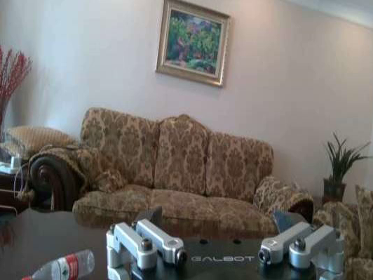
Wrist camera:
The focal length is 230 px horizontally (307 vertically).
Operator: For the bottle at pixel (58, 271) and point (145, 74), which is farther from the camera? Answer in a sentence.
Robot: For the bottle at pixel (58, 271) versus point (145, 74), the deeper object is point (145, 74).
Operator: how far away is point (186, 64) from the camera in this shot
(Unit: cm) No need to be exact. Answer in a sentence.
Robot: The depth of point (186, 64) is 280 cm.
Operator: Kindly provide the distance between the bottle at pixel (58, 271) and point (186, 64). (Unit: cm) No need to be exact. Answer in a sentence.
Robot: The 3D distance between the bottle at pixel (58, 271) and point (186, 64) comes to 228 cm.
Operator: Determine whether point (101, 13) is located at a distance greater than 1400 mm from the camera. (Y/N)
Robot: Y.
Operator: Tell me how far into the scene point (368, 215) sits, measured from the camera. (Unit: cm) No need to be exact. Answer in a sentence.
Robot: Relative to the camera, point (368, 215) sits at a depth of 162 cm.
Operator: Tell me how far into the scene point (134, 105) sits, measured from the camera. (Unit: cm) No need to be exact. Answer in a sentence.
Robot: Relative to the camera, point (134, 105) sits at a depth of 275 cm.
